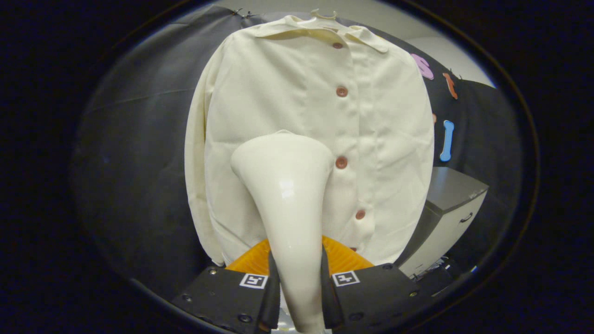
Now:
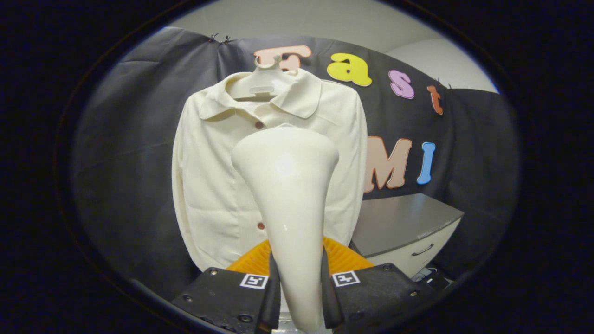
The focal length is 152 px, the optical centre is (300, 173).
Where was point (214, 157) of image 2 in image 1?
[276, 68]
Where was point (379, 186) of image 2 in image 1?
hidden
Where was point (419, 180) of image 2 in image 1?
[442, 156]
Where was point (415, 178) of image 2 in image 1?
[438, 154]
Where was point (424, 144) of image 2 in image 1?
[445, 121]
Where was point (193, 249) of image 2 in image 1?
[207, 224]
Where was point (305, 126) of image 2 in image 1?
[383, 58]
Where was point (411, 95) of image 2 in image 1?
[431, 77]
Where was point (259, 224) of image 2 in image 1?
[340, 161]
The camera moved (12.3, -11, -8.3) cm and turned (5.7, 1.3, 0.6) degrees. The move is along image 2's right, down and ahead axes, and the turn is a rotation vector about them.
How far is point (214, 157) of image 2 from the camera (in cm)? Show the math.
Match in image 1: (276, 68)
Lens distortion: too large to triangulate
Estimated depth: about 25.1 cm
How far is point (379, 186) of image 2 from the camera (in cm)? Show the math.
Match in image 1: hidden, so can't triangulate
Estimated depth: about 71.8 cm
